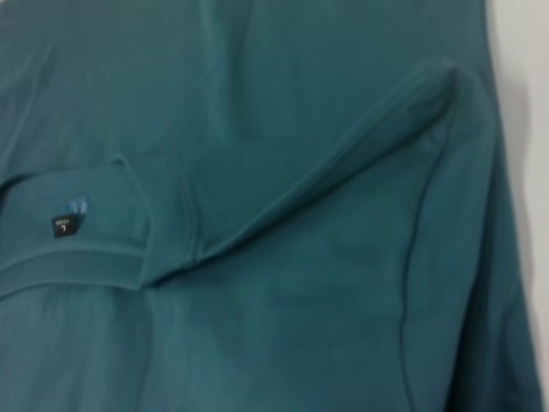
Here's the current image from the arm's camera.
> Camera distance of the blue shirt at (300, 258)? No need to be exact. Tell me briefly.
26 centimetres, roughly.
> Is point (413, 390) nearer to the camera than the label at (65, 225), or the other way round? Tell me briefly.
The nearer one is point (413, 390).
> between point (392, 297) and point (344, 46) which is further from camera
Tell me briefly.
Point (344, 46) is deeper.
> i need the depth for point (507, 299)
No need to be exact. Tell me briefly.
It's roughly 22 centimetres from the lens.
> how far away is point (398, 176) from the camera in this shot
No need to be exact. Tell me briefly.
Somewhere near 26 centimetres.
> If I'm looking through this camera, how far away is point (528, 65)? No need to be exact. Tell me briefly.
27 centimetres.
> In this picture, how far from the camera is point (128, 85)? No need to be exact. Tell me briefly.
Roughly 38 centimetres from the viewpoint.
